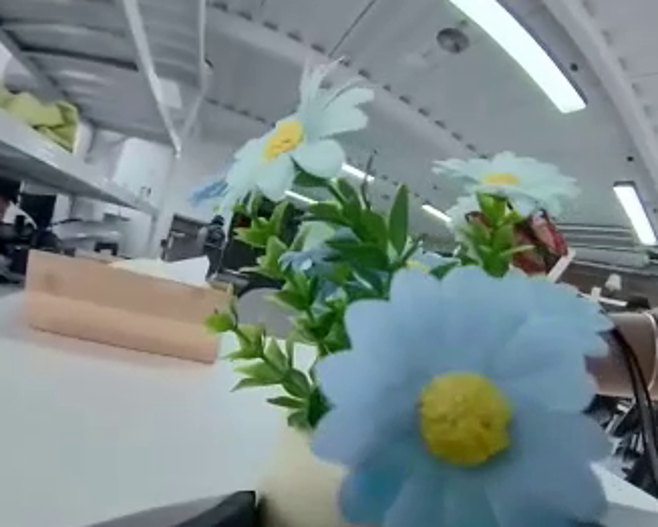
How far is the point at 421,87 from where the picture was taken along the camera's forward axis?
2.775m

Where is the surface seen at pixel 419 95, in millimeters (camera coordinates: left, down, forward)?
(-832, -1708, 2906)

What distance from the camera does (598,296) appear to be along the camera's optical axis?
125.14 inches

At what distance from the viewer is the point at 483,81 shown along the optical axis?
2.332m

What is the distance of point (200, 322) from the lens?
0.321 metres

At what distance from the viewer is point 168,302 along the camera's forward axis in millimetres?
311

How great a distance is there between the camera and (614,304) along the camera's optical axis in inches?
117.47

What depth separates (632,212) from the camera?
2.138 meters

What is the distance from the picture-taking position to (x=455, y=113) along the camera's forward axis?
292.3cm

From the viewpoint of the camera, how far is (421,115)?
123.63 inches
